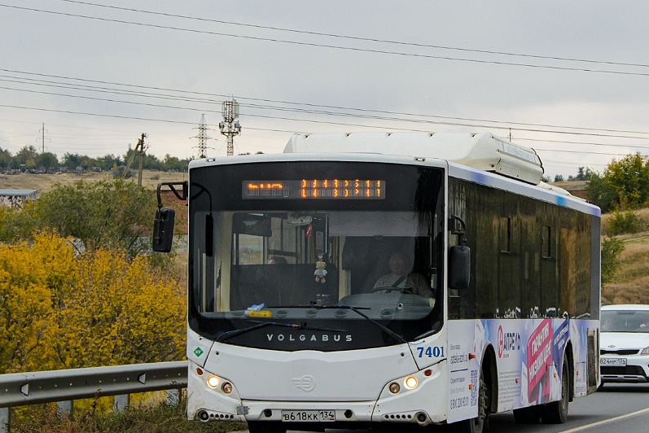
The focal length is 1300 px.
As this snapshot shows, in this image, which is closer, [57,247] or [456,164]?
[456,164]

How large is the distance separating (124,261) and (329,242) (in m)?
11.3

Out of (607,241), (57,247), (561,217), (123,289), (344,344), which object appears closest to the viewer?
(344,344)

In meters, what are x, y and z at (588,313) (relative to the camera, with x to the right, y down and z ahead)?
(4.08, 1.50, 20.14)

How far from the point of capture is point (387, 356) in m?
13.2

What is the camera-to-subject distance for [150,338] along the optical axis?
21.8m

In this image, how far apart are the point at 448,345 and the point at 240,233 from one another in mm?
2482

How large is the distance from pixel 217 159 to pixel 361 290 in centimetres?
218

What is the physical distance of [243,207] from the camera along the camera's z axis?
45.4 feet

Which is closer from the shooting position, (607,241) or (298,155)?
(298,155)

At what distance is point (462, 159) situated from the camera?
1514 centimetres

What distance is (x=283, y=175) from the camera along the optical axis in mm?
13794

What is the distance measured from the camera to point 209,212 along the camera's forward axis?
45.8 ft

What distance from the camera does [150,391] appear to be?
1647 cm

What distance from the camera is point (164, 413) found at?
16.2 m

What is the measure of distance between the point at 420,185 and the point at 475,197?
4.14 feet

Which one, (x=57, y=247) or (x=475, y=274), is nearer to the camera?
(x=475, y=274)

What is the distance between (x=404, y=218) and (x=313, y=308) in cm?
132

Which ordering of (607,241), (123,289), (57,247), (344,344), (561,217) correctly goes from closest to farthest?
(344,344)
(561,217)
(123,289)
(57,247)
(607,241)

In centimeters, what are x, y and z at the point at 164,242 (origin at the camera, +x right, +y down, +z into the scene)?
(-165, 26, 1357)

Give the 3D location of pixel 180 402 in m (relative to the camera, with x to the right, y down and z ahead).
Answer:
(-1.87, 2.41, 17.05)

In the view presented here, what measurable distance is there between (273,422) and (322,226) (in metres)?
2.12

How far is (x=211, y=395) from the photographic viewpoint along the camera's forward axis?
539 inches
